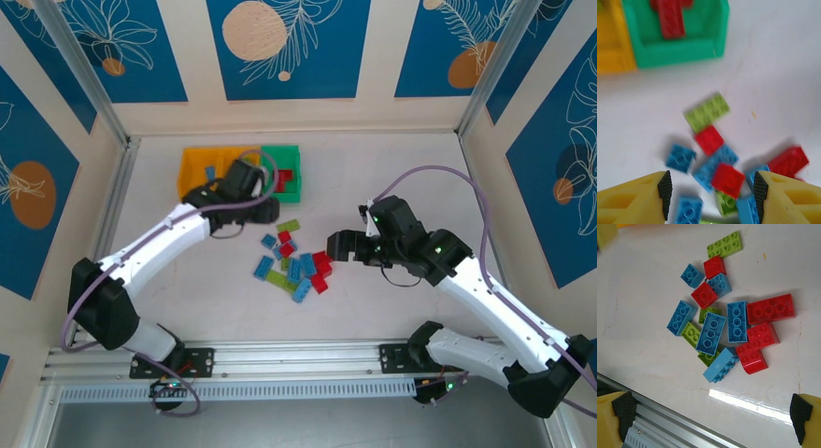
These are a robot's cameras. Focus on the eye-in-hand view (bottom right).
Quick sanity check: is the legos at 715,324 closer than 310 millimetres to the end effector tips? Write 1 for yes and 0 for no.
1
